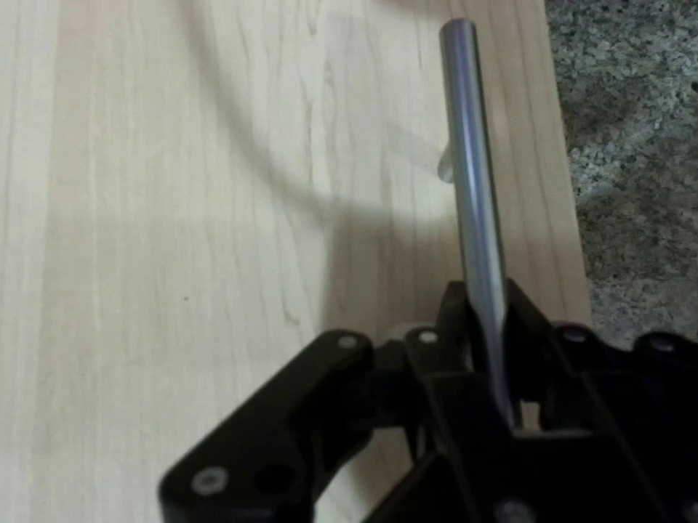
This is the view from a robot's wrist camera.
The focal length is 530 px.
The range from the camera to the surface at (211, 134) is seven inches.
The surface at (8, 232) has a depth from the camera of seven inches.
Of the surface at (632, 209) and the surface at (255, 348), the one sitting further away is the surface at (632, 209).
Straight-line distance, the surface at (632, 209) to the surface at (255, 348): seventeen inches.
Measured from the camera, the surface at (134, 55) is eight inches away.
